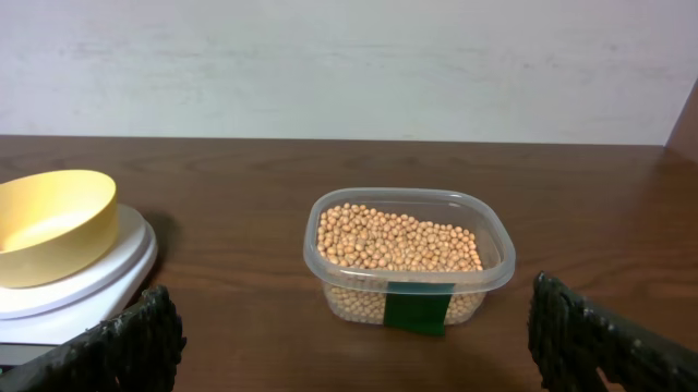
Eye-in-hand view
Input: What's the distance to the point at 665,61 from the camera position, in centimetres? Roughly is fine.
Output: I'd estimate 55 centimetres.
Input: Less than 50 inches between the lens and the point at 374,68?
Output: Yes
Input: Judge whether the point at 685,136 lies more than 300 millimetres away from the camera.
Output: Yes
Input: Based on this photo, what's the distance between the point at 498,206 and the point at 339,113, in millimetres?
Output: My estimate is 294 millimetres.
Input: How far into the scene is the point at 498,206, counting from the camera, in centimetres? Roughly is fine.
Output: It's roughly 45 centimetres from the lens.
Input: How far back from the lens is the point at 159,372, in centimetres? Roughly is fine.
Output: The point at 159,372 sits about 9 centimetres away.
